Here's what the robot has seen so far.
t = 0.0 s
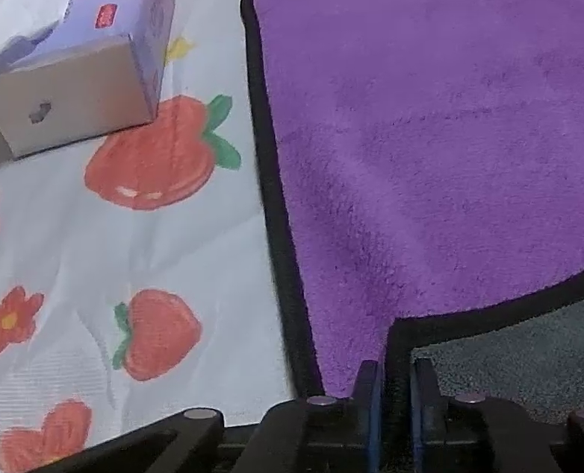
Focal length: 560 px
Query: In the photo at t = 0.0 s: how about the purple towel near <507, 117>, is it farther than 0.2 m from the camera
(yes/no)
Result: Yes
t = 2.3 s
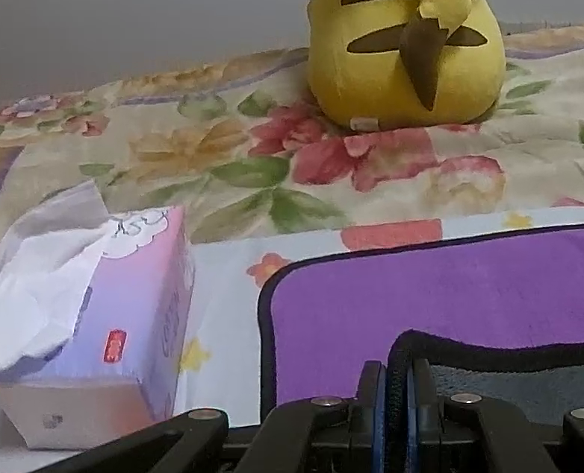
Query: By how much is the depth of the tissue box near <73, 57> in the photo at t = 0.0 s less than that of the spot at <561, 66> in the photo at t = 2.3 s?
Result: 0.492 m
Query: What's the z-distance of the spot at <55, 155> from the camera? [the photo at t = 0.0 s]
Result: Around 0.285 m
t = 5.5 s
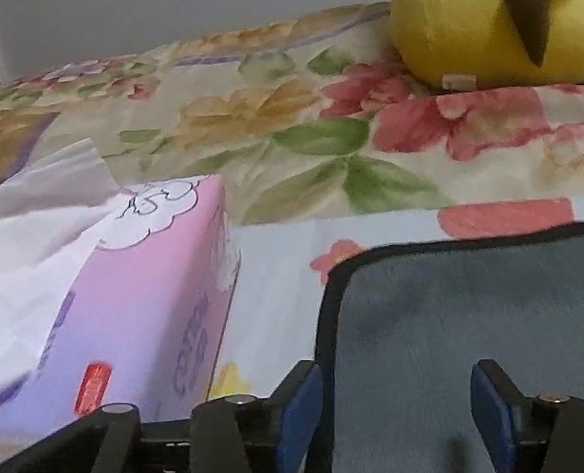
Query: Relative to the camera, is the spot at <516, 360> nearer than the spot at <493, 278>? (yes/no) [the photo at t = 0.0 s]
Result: Yes
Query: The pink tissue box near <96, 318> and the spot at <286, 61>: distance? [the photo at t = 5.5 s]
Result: Around 0.517 m
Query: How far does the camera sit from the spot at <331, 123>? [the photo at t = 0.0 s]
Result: Around 0.256 m
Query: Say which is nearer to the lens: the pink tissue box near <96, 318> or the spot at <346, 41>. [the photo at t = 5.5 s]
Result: The pink tissue box near <96, 318>
